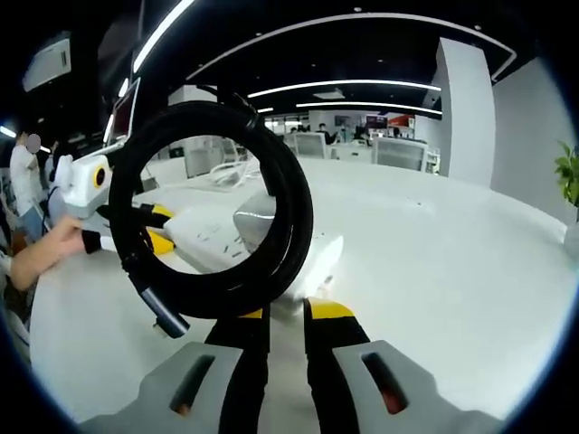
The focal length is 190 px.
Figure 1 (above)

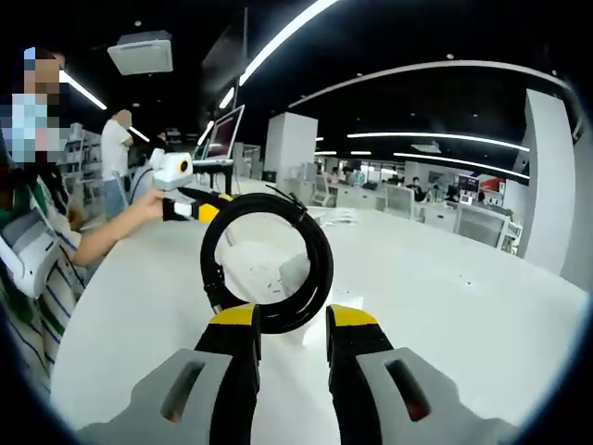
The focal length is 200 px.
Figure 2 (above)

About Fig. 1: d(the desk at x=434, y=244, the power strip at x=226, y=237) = 0.250 m.
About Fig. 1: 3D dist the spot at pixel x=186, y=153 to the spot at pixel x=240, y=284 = 4.554 m.
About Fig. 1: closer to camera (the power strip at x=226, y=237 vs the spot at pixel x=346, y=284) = The spot at pixel x=346, y=284.
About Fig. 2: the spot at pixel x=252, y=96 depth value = 4.002 m.
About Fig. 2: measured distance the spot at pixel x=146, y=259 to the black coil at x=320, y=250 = 0.299 m.
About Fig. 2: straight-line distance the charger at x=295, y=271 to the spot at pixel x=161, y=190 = 0.308 m.
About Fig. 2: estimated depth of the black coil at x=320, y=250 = 0.136 m.
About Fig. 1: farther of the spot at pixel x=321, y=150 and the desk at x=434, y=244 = The spot at pixel x=321, y=150.
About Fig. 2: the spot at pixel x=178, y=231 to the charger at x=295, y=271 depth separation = 0.264 m.
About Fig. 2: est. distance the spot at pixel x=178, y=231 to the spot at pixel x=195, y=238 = 0.074 m.
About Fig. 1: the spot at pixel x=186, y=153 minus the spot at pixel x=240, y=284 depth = 3.665 m.
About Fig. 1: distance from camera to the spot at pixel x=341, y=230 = 0.243 m.
